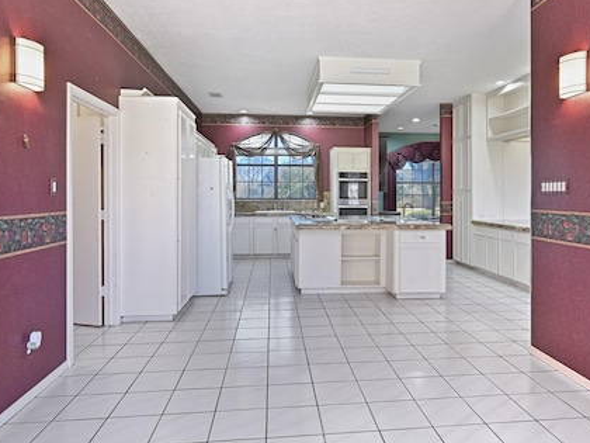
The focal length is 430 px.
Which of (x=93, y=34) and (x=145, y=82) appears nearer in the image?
(x=93, y=34)

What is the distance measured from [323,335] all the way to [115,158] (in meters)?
2.51

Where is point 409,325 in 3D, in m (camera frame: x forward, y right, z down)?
(4.04, 1.08, 0.96)

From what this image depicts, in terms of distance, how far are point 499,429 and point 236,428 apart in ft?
4.50

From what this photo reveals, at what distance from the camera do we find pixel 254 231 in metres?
8.35

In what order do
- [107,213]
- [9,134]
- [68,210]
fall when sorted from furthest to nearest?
1. [107,213]
2. [68,210]
3. [9,134]

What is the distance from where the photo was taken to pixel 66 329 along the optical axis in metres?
3.20

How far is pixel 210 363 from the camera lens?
3236mm

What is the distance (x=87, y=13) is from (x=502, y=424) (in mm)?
3985

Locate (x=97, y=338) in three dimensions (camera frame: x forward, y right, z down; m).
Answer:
(3.89, -1.70, 1.00)

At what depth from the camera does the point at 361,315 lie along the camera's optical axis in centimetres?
440

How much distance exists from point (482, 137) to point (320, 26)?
3919mm

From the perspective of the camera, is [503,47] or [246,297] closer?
[503,47]

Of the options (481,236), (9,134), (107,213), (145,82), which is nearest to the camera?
(9,134)

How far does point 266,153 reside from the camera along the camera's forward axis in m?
8.83

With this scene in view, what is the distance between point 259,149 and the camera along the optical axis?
8.77 m

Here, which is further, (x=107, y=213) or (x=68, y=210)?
(x=107, y=213)

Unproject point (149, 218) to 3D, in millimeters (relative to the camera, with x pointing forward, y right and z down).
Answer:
(4208, -1388, -37)

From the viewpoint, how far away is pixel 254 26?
157 inches

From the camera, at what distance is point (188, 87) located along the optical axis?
6.51 m

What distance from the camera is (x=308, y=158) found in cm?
890

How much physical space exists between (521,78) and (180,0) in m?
4.63

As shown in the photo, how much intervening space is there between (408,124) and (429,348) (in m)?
7.15
